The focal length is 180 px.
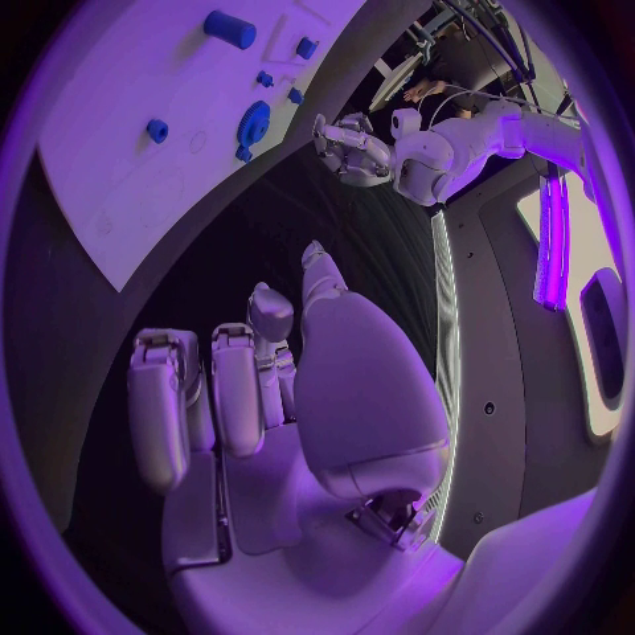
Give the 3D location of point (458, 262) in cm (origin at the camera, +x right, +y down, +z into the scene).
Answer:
(169.6, -52.0, 162.9)

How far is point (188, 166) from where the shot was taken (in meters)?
0.144

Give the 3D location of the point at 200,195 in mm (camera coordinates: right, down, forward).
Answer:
(-164, -144, 205)

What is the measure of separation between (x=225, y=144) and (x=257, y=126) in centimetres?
4.8

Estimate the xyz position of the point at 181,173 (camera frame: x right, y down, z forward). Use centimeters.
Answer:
(-14.8, -13.1, 14.3)

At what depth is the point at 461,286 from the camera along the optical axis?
4.833 feet

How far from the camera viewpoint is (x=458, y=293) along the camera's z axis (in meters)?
1.474

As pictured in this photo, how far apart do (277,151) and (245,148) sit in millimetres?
227

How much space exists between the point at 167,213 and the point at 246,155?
0.451 ft

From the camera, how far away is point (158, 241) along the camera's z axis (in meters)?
0.173

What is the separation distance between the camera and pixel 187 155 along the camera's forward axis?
0.432ft

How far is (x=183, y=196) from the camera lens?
0.170m

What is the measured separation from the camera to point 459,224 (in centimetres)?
186.3

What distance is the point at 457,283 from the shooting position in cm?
153.3

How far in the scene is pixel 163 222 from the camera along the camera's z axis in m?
0.162
